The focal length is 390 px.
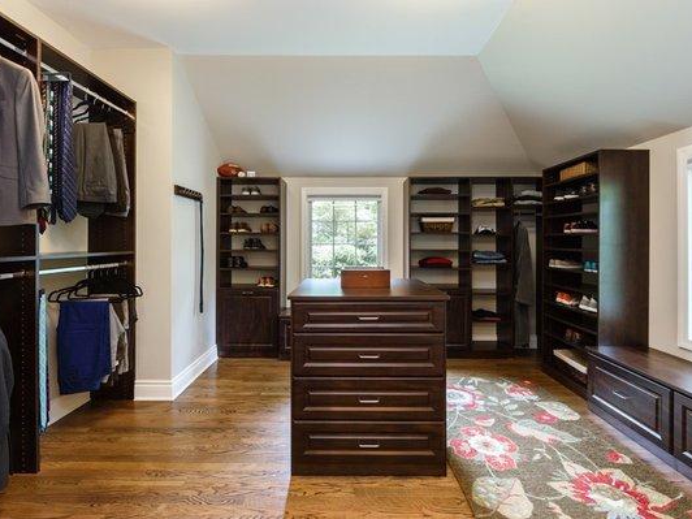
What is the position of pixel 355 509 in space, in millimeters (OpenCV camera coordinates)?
(48, 1189, 1874)

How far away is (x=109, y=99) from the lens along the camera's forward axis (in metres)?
3.07

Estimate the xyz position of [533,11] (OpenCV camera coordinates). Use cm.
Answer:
(124, -163, 255)

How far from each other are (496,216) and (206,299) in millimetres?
3430

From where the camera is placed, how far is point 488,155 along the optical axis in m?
4.47

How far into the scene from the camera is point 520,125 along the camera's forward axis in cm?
393

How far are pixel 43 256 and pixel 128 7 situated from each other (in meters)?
1.76

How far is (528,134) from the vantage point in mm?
3988

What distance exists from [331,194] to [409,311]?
117 inches

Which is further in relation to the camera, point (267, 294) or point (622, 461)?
point (267, 294)

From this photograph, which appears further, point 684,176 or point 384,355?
point 684,176

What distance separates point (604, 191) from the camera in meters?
3.01

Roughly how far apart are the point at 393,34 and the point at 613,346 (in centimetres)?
295

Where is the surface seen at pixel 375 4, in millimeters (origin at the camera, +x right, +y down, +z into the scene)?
(197, -1702, 2626)

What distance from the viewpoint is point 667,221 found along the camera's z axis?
2.82 metres

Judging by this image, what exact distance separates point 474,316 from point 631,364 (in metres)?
1.98

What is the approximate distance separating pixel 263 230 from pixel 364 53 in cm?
219

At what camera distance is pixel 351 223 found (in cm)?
488

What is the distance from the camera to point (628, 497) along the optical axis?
74.7 inches

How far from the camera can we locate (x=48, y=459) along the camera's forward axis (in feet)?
7.74

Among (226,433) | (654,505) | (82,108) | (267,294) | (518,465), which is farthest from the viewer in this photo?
(267,294)

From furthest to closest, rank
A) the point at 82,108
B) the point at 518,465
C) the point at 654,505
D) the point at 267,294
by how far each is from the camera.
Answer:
the point at 267,294
the point at 82,108
the point at 518,465
the point at 654,505
